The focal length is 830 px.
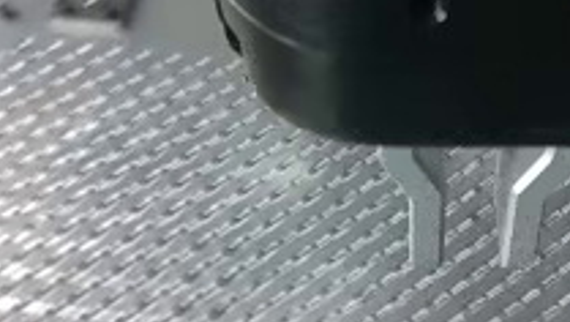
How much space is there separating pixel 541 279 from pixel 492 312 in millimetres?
34

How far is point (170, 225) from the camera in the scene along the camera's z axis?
19.76 inches

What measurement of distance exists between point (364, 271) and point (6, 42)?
0.294 m

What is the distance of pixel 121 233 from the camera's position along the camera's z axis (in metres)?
0.504

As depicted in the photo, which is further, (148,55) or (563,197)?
(148,55)

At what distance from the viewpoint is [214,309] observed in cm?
47.0

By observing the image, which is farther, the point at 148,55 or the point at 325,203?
the point at 148,55

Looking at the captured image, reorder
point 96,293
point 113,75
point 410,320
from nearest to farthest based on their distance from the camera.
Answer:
point 410,320, point 96,293, point 113,75

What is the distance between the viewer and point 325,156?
510 millimetres

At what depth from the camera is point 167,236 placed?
498 millimetres

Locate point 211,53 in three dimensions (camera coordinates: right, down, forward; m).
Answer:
(-0.047, -0.070, 0.565)

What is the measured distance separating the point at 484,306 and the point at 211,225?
0.547 ft

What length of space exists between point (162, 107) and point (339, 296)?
0.576 ft

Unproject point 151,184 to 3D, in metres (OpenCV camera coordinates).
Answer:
(-0.080, 0.015, 0.519)

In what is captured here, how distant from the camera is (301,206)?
0.496 m

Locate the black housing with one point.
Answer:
(503, 6)

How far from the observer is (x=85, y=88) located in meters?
0.564

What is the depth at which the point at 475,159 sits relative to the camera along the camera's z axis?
0.493 m
